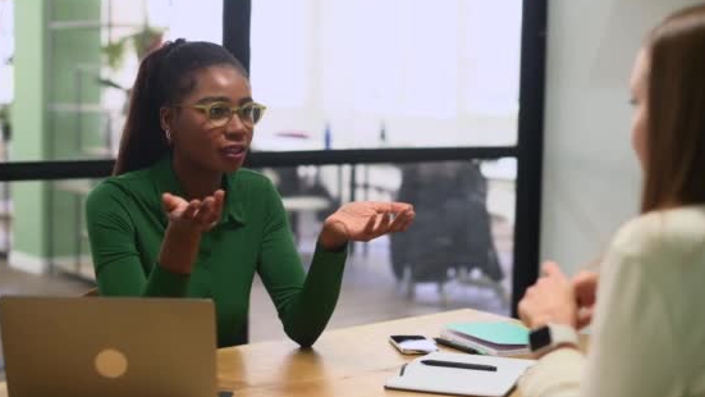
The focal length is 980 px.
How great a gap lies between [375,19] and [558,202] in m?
1.03

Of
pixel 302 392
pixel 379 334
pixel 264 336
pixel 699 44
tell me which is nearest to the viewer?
pixel 699 44

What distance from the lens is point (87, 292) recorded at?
1960 millimetres

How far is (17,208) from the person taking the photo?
9.64 feet

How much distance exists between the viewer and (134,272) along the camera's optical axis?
1.92 m

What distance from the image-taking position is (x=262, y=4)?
123 inches

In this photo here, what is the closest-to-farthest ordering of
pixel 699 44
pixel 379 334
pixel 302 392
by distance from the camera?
pixel 699 44, pixel 302 392, pixel 379 334

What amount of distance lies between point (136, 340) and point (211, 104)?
0.81 metres

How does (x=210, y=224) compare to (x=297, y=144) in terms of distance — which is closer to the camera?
(x=210, y=224)

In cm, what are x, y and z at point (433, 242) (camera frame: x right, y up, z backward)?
(32, -17, -390)

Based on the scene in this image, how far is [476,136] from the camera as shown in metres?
3.79

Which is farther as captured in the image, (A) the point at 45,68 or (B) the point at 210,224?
(A) the point at 45,68

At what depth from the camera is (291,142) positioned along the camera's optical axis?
3.22 m

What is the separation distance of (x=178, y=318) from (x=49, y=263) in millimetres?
2064

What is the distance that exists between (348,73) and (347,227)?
1.71 m

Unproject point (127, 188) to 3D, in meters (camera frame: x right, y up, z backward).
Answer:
(-0.46, 0.02, -2.02)

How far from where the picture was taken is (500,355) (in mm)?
1875

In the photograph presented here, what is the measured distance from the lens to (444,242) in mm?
3910

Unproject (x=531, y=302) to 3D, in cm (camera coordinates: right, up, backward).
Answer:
(25, -14, -135)

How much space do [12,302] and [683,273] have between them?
86 centimetres

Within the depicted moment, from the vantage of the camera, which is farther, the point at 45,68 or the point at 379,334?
the point at 45,68

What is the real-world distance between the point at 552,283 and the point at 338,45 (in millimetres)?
2238

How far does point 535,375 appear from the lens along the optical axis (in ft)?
4.24
